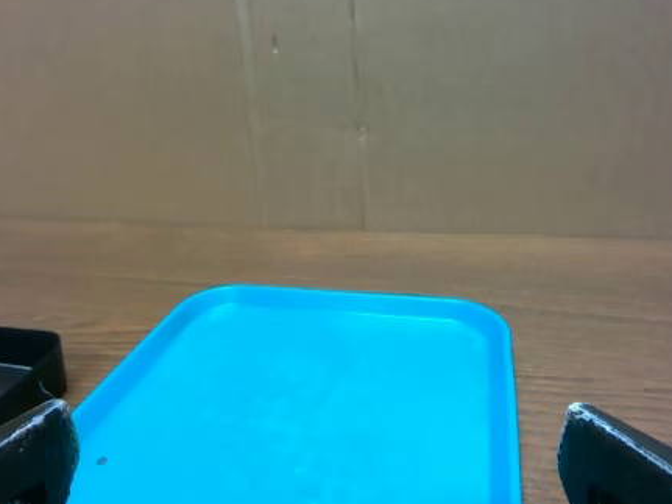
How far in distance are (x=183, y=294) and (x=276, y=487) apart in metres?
0.28

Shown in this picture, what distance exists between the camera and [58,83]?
70.1 cm

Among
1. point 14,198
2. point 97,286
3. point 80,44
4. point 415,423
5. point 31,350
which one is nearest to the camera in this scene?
point 415,423

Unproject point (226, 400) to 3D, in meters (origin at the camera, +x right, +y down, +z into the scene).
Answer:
(-0.083, 0.111, 0.379)

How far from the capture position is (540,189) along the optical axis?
0.57m

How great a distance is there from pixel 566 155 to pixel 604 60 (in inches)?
3.88

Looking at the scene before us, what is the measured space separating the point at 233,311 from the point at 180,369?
90mm

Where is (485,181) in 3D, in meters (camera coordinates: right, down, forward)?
(0.171, -0.081, 0.587)

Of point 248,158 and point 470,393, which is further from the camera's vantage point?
point 248,158

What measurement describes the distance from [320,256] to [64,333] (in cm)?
28.1

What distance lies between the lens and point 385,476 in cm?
30.5

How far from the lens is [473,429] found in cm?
33.2

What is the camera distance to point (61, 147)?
74.6 cm

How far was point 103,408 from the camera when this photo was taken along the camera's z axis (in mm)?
373

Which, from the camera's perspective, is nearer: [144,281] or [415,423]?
[415,423]

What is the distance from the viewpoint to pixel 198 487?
0.31m

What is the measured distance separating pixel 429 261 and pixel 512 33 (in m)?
0.25

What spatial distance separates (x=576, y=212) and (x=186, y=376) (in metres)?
0.45

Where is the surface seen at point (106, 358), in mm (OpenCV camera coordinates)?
(-205, 95, 443)

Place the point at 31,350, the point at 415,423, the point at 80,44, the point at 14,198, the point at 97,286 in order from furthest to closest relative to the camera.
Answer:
the point at 14,198, the point at 80,44, the point at 97,286, the point at 31,350, the point at 415,423

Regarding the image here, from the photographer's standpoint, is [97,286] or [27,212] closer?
[97,286]

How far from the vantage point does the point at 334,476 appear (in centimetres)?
30.8

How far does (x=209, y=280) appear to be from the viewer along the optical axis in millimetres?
564
